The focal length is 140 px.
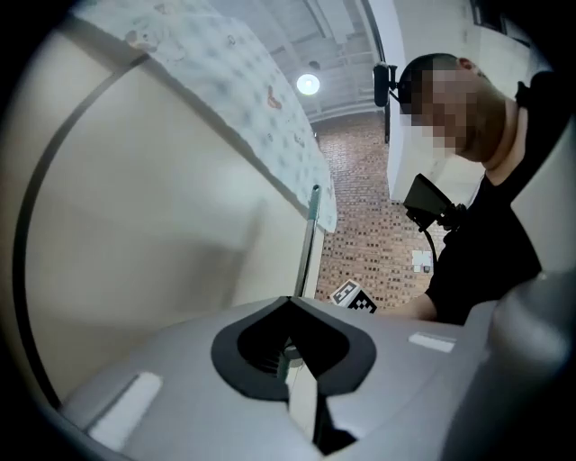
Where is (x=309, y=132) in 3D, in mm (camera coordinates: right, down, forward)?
(88, -418, 505)

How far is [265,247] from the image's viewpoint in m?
0.33

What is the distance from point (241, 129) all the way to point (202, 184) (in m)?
0.13

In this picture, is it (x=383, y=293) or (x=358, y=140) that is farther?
(x=358, y=140)

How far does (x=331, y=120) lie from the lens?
10.425 feet

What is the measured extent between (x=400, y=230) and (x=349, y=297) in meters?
2.33

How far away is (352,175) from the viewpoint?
2.47 metres

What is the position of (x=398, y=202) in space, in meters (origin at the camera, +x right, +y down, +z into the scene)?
(1.874, -0.482, 1.931)

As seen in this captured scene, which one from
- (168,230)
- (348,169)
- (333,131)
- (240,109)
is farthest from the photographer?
(333,131)

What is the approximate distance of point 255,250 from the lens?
29.8 centimetres

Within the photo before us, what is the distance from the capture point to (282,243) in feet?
1.28

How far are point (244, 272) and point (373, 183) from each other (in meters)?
2.75

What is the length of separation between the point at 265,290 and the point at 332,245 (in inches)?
84.15

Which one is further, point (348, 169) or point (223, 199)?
point (348, 169)

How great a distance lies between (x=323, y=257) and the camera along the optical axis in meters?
2.31

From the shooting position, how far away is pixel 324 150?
9.652 ft

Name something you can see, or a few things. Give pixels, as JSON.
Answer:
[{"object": "pole", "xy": [309, 248]}]

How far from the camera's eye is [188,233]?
176 millimetres
